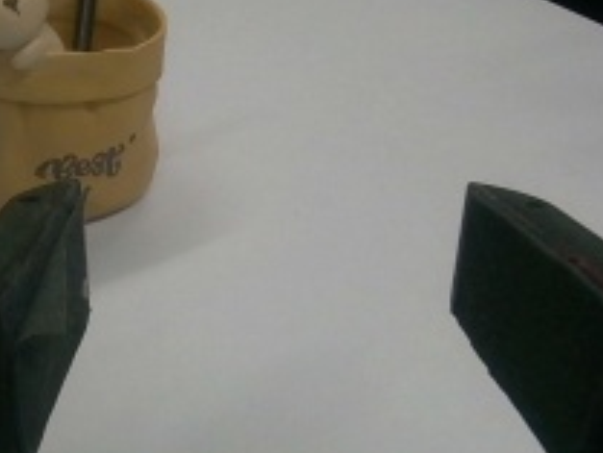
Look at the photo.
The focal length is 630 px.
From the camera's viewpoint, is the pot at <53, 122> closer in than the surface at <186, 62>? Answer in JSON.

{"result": true}

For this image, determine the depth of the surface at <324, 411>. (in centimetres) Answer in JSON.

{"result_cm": 21.2}

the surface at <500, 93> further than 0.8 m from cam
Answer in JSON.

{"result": false}

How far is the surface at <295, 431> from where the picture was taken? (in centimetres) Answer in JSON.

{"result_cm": 20.4}

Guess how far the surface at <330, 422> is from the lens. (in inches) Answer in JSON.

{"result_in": 8.2}

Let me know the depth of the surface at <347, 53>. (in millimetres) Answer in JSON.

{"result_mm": 424}

